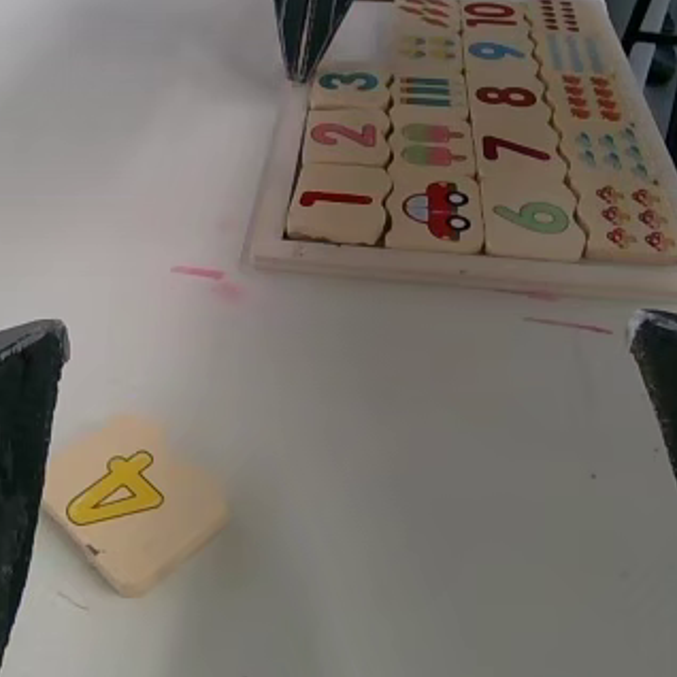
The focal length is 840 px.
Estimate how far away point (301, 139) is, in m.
0.277
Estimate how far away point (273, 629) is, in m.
0.153
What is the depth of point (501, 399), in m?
0.196
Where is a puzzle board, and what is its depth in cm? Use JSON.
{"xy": [473, 141], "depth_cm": 27.5}
